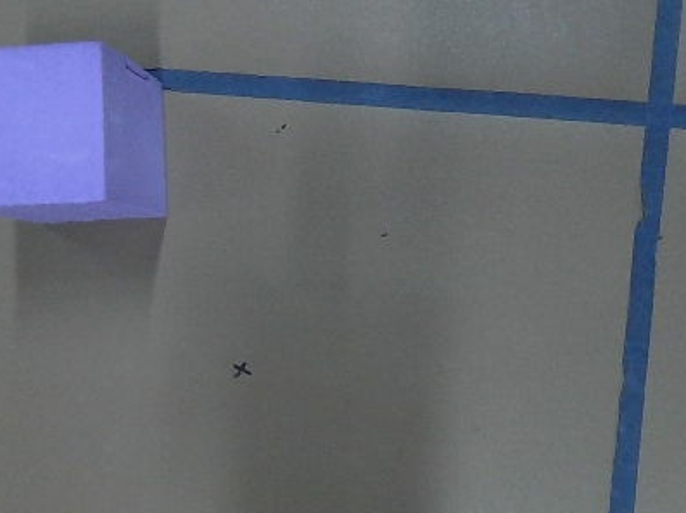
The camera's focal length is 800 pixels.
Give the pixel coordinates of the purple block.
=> [57, 128]
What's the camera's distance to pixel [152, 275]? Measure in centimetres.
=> Around 35.8 cm
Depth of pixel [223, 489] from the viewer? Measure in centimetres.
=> Around 34.9 cm
